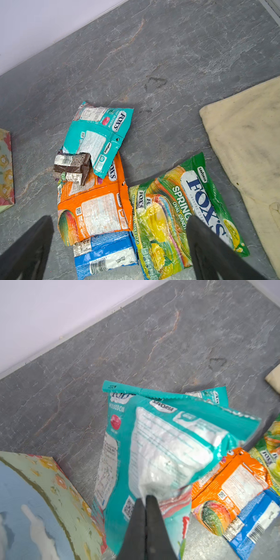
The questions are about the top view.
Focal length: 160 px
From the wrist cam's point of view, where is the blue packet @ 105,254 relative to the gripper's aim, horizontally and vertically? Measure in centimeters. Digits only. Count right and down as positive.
[-2.0, 19.8]
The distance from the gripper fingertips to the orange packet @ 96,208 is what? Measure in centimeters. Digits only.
19.2
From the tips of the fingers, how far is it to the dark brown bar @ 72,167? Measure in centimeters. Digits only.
22.8
